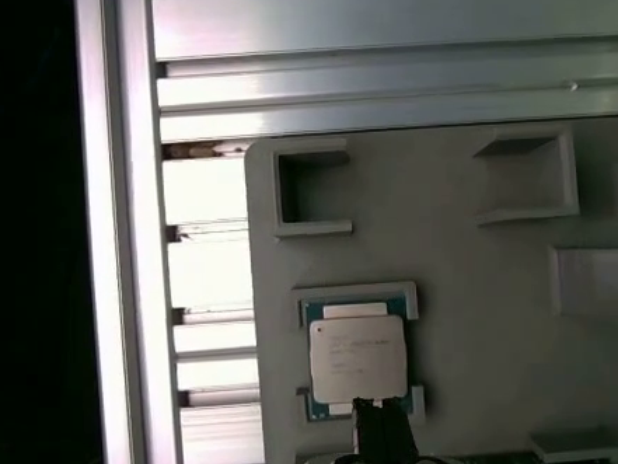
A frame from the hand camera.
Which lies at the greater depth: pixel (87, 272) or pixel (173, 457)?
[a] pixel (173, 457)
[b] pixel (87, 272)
[b] pixel (87, 272)

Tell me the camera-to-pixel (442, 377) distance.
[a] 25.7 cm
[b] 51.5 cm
[a] 25.7 cm

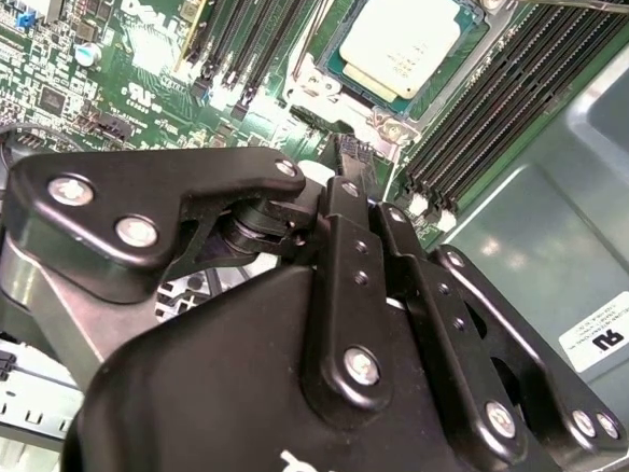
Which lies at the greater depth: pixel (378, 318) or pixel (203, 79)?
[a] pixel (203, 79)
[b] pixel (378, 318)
[a] pixel (203, 79)

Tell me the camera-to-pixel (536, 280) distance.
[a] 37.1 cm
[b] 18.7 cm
[b] 18.7 cm

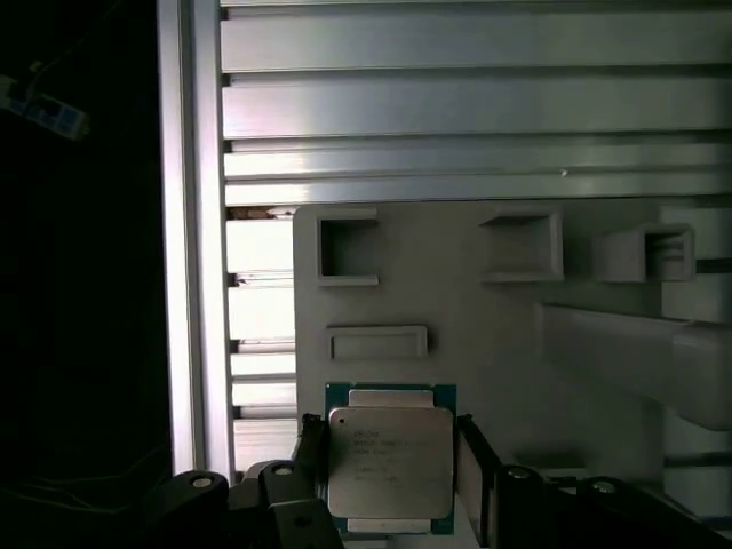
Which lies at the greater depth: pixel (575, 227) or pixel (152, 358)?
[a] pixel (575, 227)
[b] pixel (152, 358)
[b] pixel (152, 358)

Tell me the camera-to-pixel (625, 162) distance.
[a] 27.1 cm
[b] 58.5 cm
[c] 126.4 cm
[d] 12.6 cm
[a] 27.1 cm

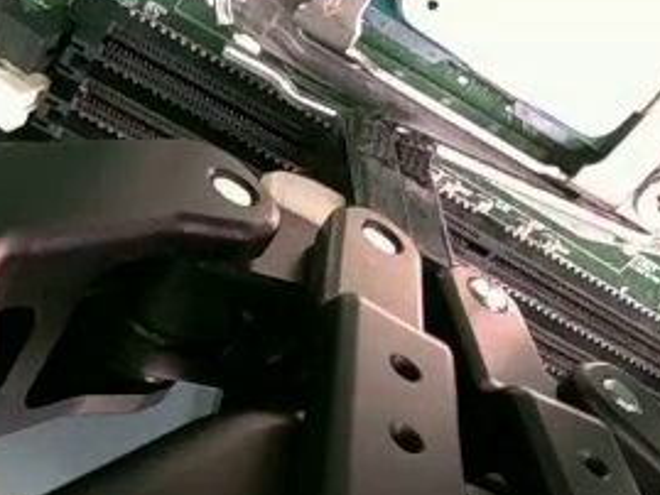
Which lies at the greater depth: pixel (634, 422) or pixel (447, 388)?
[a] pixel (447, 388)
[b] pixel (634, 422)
[b] pixel (634, 422)

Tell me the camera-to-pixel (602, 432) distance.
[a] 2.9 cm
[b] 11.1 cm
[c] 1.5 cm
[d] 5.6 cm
[b] 11.1 cm

